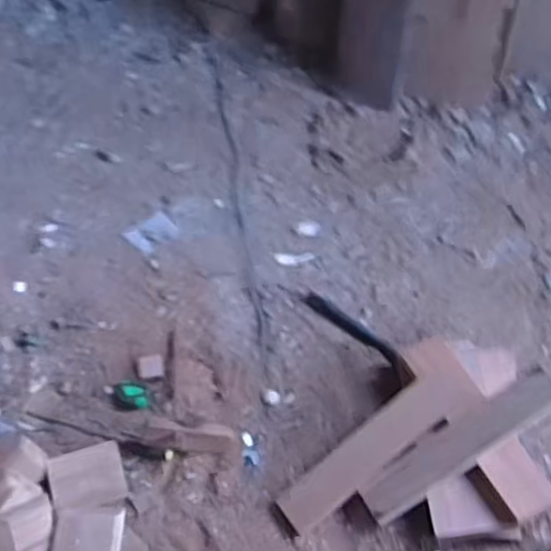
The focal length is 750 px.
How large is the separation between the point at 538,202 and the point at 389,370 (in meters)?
0.676

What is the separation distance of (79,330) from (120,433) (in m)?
0.309

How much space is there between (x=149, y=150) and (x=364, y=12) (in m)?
0.703

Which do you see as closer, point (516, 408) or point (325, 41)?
point (516, 408)

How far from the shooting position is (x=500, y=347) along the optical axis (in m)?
1.752

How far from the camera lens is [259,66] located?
237.6 centimetres

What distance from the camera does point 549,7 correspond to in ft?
7.132

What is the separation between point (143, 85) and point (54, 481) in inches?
49.68

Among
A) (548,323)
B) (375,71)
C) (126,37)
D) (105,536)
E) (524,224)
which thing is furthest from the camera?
(126,37)

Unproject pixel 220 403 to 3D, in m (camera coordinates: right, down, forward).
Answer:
(-0.123, 0.295, 1.694)

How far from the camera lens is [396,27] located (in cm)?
216.1

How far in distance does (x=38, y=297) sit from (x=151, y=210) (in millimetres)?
384

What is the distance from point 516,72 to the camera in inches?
87.79

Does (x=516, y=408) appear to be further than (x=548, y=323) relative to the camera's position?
No

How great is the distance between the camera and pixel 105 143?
7.337 feet

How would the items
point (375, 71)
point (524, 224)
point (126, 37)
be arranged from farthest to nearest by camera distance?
point (126, 37) > point (375, 71) > point (524, 224)

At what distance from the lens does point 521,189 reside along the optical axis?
6.697 feet

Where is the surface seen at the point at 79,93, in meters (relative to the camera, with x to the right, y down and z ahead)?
(-0.555, -0.506, 2.330)

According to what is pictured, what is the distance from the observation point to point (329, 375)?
1.742 m

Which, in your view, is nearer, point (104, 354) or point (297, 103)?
point (104, 354)

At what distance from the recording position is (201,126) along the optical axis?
7.453ft

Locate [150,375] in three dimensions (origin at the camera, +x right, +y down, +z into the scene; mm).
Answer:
(-281, 233, 1717)

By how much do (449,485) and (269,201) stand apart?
95.5cm
